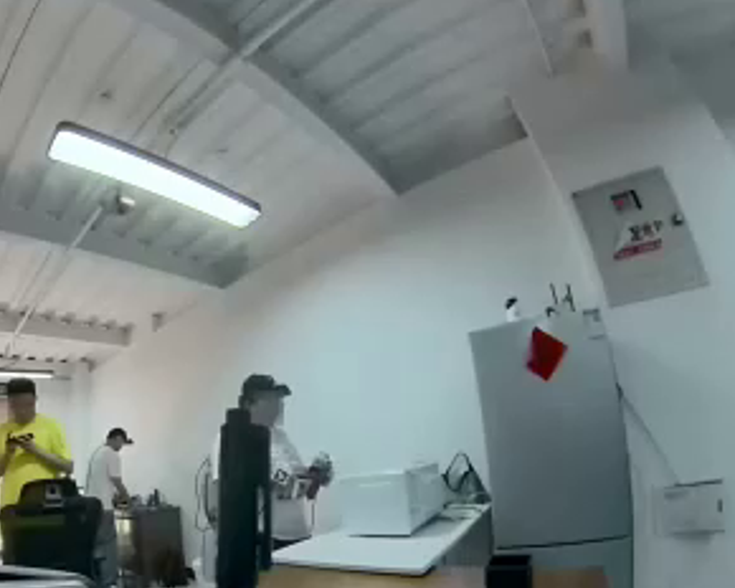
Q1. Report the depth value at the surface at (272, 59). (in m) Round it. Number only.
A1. 1.8

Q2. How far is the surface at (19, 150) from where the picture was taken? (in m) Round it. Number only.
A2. 1.6

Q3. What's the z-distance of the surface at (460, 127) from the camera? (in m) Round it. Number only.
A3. 2.6

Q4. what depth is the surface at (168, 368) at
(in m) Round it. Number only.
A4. 3.5

